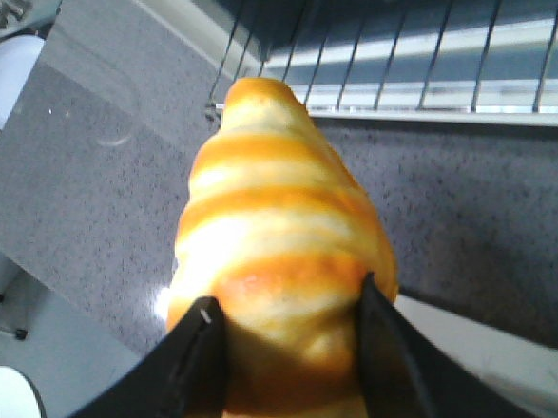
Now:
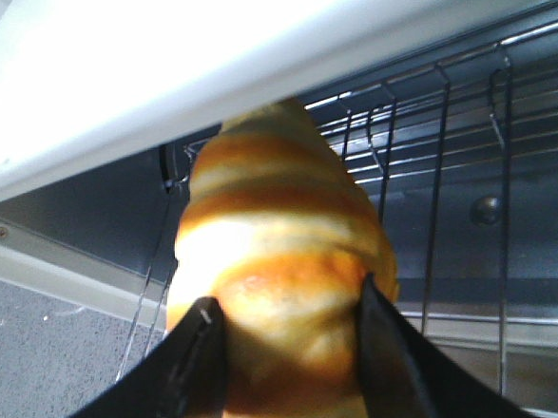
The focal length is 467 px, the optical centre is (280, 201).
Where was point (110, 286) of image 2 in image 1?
[207, 26]
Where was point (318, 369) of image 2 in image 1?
moved
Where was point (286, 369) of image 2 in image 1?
moved
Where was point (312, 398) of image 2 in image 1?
moved
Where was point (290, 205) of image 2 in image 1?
moved
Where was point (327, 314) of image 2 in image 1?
moved
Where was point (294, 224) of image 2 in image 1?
moved
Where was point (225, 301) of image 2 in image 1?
moved
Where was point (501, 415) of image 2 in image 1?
on the gripper
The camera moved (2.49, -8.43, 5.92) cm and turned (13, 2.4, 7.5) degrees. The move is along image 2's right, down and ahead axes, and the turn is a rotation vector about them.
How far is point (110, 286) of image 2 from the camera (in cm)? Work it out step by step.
Match in image 1: (207, 26)
Lens distortion: small
With the camera's turn undone = (207, 26) rotated by (-13, -2.4, -7.5) degrees = (177, 150)
Shift in y = 150 - 286 = -136 px
Pixels from centre = 150 - 201 = -51 px
Depth = (focal length * move down - pixels from centre * move ahead) / shift = (467 * (-8.43) - (-51) * 5.92) / (-136) = (-3936.81 - (-301.92)) / (-136) = -3634.89 / (-136) = 26.7 cm
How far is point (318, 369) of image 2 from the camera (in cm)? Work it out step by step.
Match in image 1: it moved, so can't triangulate
Depth ≈ 9.7 cm
